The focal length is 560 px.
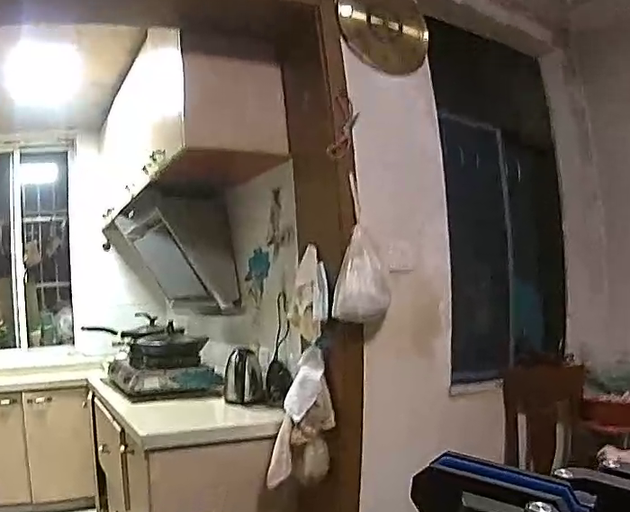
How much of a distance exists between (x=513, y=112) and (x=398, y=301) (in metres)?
1.110

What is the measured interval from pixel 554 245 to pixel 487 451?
3.101 feet

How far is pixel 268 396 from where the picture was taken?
78.82 inches

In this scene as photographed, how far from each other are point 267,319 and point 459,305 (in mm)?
711

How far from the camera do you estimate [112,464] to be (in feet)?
6.772

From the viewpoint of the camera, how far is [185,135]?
1683 millimetres

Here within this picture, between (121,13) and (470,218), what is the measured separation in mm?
1315

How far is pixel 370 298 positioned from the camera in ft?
5.005

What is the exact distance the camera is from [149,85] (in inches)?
81.67

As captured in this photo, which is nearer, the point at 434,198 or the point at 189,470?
the point at 189,470

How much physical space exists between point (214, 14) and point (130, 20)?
0.841 feet

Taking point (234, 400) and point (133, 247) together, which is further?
point (133, 247)

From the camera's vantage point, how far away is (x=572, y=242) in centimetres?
228.7

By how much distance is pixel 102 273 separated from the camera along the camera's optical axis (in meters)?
3.324

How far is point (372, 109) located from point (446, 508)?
1.604 m

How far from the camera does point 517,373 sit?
6.256 feet

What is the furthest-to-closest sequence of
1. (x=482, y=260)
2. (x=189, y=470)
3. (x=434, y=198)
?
(x=482, y=260) → (x=434, y=198) → (x=189, y=470)

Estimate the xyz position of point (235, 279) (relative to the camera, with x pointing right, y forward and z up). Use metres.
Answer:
(-0.338, 2.349, -0.100)

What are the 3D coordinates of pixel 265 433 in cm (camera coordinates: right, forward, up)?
(-15.2, 170.3, -56.2)

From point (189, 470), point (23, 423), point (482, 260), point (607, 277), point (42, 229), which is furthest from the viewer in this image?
point (42, 229)

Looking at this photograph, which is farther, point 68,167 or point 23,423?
point 68,167

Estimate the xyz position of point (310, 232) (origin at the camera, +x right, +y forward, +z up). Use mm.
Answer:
(-11, 1737, 73)

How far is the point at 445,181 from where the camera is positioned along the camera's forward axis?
1888 mm
